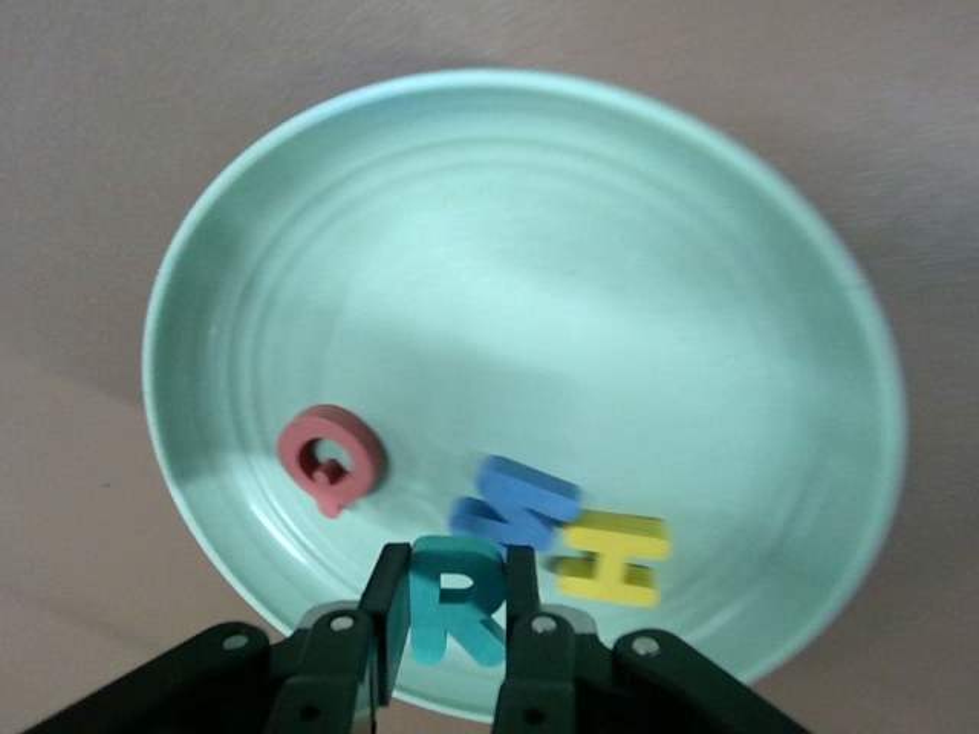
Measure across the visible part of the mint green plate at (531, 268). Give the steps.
Real size ~ 18.4 cm
Opposite edges: (148, 323), (903, 404)
Size in pixels = sqrt((903 - 148)**2 + (404 - 323)**2) = 759 px
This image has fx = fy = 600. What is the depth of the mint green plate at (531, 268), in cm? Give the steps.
Distance = focal length * real size / size in pixels = 600 * 18.4 / 759 = 14.5 cm
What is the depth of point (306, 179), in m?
0.15
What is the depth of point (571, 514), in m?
0.18
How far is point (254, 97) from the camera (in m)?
0.15
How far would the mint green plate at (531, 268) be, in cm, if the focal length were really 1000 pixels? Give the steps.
Distance = focal length * real size / size in pixels = 1000 * 18.4 / 759 = 24.2 cm
